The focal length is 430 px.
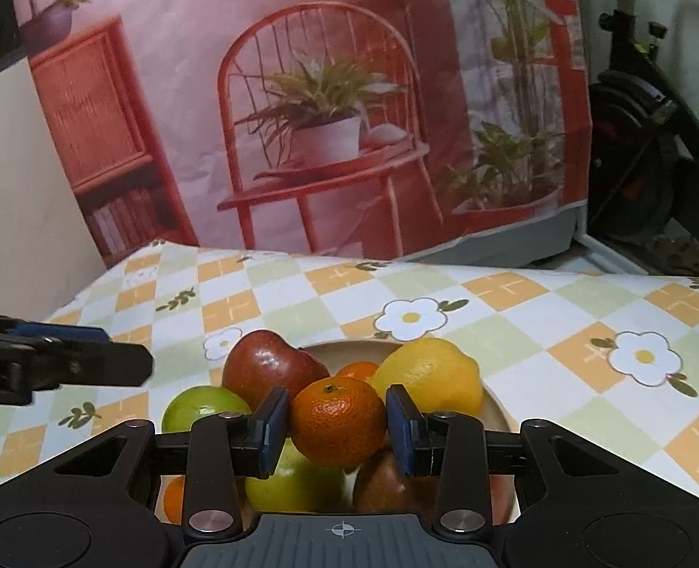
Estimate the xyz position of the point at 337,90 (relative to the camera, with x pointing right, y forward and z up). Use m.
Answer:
(-0.021, 0.779, 0.381)

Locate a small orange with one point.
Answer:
(358, 369)

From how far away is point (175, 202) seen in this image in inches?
30.68

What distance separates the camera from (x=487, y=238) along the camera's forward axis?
1043mm

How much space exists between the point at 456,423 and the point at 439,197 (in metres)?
0.907

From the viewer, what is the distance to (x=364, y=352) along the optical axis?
0.267 meters

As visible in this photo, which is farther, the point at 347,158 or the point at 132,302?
the point at 347,158

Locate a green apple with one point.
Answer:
(201, 408)

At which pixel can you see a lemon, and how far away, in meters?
(429, 374), 0.195 meters

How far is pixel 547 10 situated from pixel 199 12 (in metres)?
0.786

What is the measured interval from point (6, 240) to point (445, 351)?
1284mm

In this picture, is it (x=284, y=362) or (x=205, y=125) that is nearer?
(x=284, y=362)

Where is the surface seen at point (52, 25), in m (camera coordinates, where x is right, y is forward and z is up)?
(-0.545, 0.539, 0.488)

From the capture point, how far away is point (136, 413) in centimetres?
28.9

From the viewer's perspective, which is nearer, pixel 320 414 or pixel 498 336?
pixel 320 414

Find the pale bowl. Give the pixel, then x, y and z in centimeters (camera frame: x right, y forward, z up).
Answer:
[495, 413], at (7.4, 20.0, -6.5)

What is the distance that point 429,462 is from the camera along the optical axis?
9.4 centimetres

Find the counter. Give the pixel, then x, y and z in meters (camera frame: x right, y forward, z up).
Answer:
(615, 297), at (0.213, 0.294, -0.009)

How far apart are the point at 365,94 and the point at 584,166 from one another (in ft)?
2.139

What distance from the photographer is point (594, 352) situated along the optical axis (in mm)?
251

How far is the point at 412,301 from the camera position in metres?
0.350

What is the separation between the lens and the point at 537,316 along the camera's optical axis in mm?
297

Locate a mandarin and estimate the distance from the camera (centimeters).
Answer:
[338,429], 12.4 centimeters
